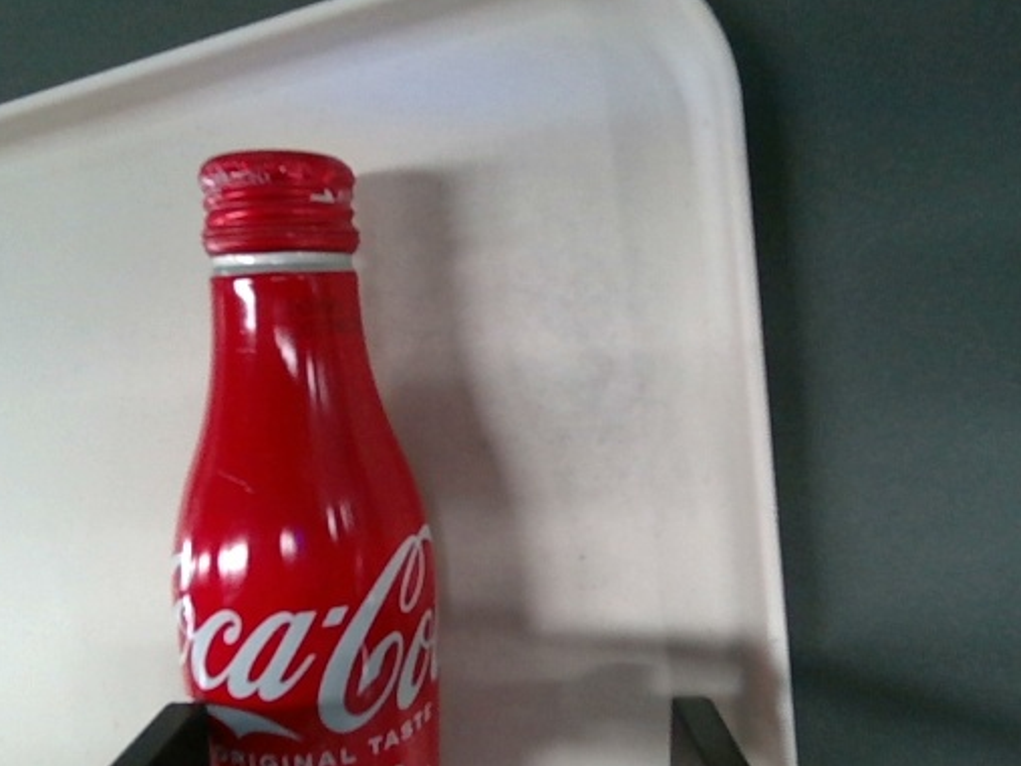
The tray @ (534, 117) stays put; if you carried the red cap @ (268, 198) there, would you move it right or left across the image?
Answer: right
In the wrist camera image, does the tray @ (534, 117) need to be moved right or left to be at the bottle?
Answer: left
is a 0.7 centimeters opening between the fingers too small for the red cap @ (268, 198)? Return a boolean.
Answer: true
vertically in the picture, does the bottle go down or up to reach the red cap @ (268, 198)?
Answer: up
